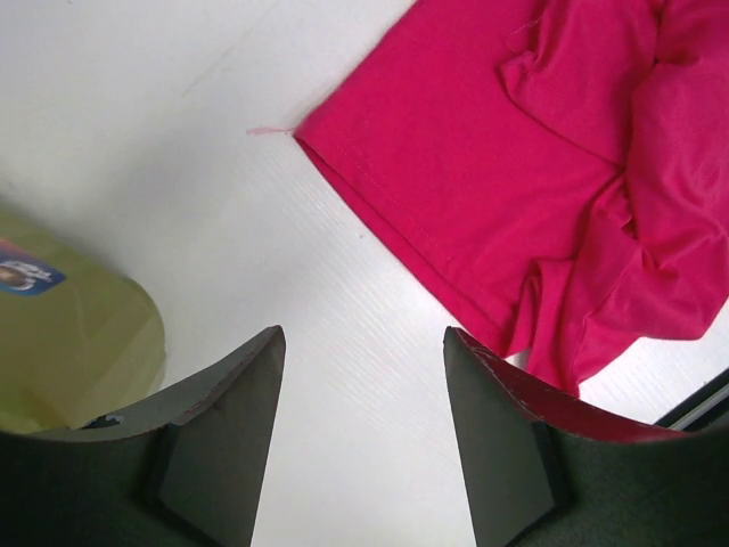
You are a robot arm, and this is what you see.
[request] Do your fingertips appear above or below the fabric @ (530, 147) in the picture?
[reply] below
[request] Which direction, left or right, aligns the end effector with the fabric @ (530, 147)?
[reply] right
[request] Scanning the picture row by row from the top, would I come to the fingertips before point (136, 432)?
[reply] yes
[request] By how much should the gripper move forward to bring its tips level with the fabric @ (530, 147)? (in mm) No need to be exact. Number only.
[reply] 179
